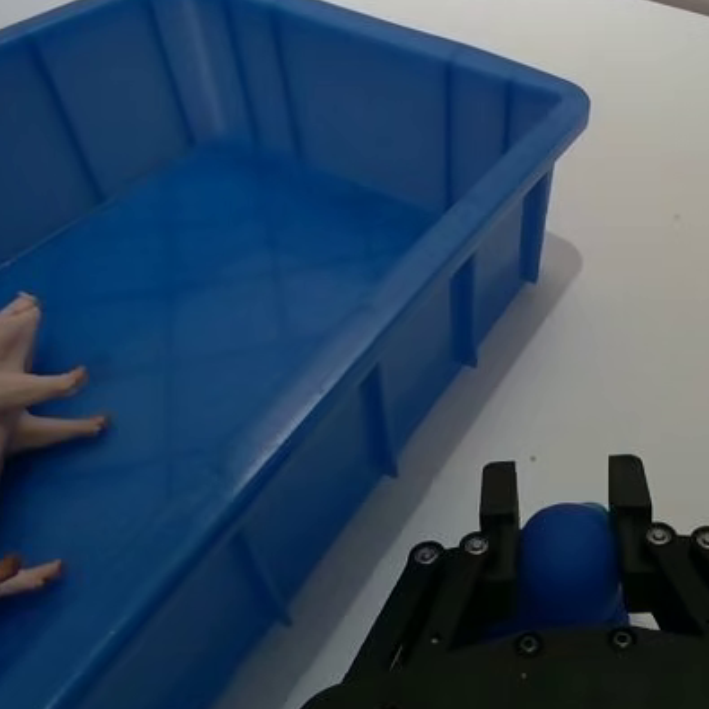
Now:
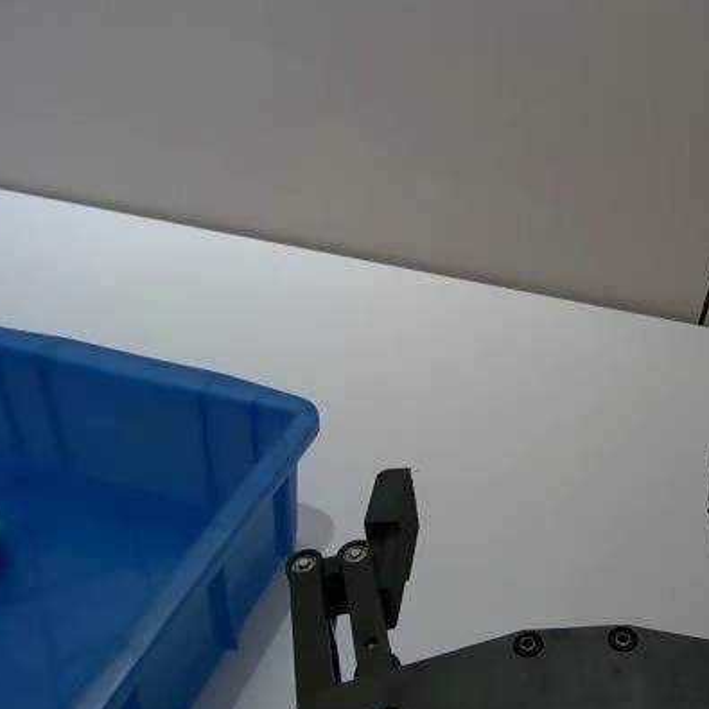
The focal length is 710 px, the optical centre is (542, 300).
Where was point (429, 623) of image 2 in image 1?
[694, 388]
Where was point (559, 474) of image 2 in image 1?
out of view
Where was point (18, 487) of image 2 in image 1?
[252, 169]
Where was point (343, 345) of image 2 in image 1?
[593, 78]
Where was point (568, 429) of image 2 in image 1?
out of view
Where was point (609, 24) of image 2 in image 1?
out of view
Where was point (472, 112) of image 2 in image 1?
out of view
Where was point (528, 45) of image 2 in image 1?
out of view
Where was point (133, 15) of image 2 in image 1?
out of view
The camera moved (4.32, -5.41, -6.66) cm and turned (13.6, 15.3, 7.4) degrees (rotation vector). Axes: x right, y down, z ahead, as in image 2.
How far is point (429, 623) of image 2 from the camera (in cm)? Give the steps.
In image 1: (694, 388)
Lens distortion: small
Corrected for the turn = (694, 388) rotated by (-13.6, -15.3, -7.4) degrees = (526, 555)
Parallax in x = 526 - 429 = 97 px
Pixels from centre = 526 - 542 = -16 px
Depth = (focal length × move right - pixels from centre × move ahead) / parallax = (710 × 4.32 - (-16) × (-6.66)) / 97 = (3067.2 - 106.56) / 97 = 2960.64 / 97 = 30.5 cm
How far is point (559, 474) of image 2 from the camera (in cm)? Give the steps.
In image 1: out of view, so can't triangulate
Depth by eye ≈ 39.3 cm
